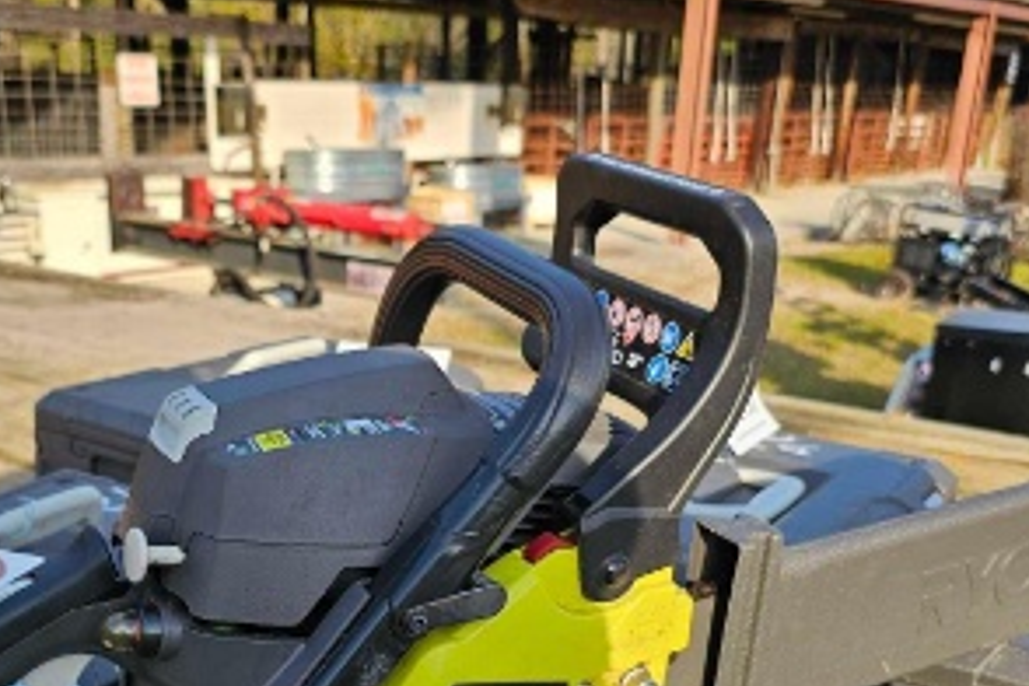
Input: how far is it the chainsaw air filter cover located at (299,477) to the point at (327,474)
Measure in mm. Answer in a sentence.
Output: That's roughly 13 mm.
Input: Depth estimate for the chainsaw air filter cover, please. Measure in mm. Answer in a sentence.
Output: I'd say 816 mm.
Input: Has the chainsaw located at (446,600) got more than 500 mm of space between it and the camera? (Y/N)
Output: Y
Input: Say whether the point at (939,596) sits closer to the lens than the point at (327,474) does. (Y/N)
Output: N
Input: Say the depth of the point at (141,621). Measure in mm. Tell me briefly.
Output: Roughly 829 mm.
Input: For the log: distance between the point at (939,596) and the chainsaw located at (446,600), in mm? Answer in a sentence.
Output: It comes to 339 mm.
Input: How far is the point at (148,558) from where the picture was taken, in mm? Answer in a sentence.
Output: The camera is 818 mm from the point at (148,558).
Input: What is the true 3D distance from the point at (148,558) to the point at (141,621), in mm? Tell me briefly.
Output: Just about 30 mm.
